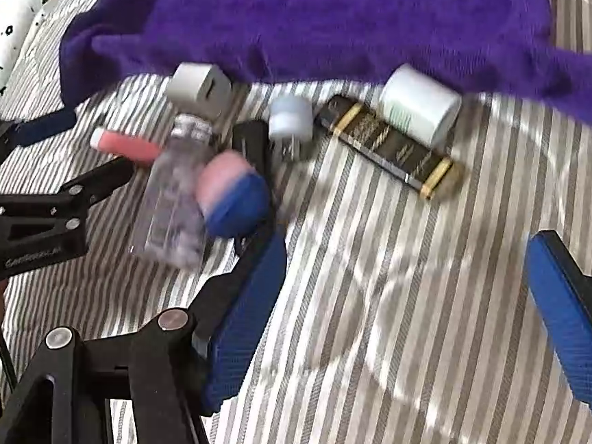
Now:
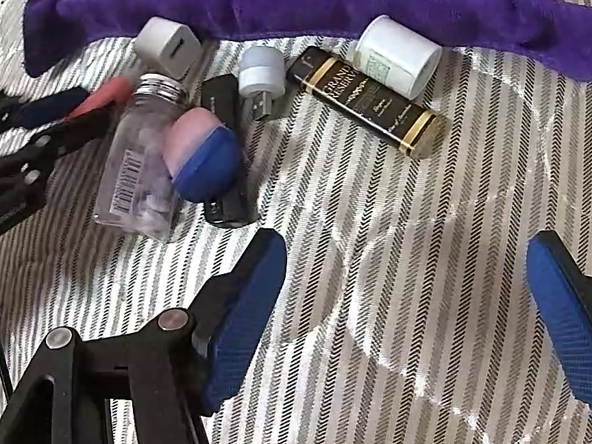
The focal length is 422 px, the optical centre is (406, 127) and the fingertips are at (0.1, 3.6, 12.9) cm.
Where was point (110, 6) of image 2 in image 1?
[144, 45]
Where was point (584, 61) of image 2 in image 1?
out of view
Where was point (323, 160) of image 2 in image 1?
[347, 203]
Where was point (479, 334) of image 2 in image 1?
[490, 369]
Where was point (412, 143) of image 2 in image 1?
[432, 189]
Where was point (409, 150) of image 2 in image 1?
[429, 196]
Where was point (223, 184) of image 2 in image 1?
[252, 223]
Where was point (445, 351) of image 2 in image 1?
[457, 385]
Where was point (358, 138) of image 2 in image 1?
[381, 184]
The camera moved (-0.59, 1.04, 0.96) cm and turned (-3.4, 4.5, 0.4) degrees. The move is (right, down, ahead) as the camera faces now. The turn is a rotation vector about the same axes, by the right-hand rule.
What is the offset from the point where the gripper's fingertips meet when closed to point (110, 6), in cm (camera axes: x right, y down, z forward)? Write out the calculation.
Match in image 1: (144, 45)
Lens distortion: too large to triangulate
Estimated depth: about 21.1 cm
Right of the camera: about -18.8 cm
Down from the camera: about -7.7 cm
From the fingertips = (right, down, depth) - fingertips = (-18.8, -7.7, 21.1) - (0.1, 3.6, 12.9) = (-18.9, -11.3, 8.2) cm
Between the fingers? no
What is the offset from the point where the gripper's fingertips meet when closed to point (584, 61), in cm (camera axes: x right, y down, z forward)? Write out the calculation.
Match in image 1: out of view, so can't triangulate
Estimated depth: about 18.7 cm
Right of the camera: about 8.5 cm
Down from the camera: about -3.1 cm
From the fingertips = (right, down, depth) - fingertips = (8.5, -3.1, 18.7) - (0.1, 3.6, 12.9) = (8.4, -6.7, 5.8) cm
Between the fingers? no
